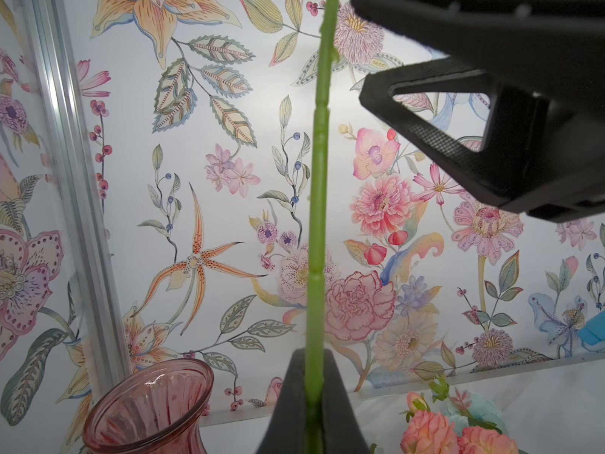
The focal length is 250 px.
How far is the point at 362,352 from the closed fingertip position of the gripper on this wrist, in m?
0.47

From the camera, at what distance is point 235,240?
0.47m

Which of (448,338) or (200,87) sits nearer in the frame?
(200,87)

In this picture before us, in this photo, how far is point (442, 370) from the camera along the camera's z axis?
0.52m

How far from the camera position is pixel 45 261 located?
38.1cm

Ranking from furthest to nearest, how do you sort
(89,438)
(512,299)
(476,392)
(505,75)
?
(512,299)
(476,392)
(89,438)
(505,75)

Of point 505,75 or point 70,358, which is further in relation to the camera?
point 70,358

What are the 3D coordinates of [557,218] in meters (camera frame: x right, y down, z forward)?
(0.096, -0.003, 0.091)

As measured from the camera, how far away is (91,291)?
17.19 inches

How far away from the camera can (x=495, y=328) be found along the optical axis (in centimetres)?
51.6

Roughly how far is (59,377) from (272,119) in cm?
48.5

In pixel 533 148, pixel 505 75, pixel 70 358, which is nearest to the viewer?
pixel 505 75

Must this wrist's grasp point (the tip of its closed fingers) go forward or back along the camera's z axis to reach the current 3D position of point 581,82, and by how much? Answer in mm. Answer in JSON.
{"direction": "back", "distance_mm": 52}

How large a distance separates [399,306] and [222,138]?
1.454 feet

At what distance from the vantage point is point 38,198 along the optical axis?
14.86 inches

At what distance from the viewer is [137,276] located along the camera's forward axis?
18.51 inches

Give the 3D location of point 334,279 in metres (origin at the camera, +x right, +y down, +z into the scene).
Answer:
(0.063, 0.093, 0.485)

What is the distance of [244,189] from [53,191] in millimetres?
278

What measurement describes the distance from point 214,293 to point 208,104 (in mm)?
313

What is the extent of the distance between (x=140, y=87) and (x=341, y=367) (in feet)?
1.95

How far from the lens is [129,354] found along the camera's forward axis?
0.49 m

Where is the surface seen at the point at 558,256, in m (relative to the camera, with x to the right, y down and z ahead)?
(0.533, 0.058, 0.504)

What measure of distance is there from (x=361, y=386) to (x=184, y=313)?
372 millimetres

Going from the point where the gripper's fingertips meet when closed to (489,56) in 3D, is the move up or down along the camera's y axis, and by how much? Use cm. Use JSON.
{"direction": "up", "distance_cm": 8.4}

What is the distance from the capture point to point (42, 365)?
0.37m

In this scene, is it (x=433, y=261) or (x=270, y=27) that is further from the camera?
(x=433, y=261)

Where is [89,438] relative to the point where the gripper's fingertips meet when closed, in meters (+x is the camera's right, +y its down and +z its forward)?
(-0.163, 0.100, 0.105)
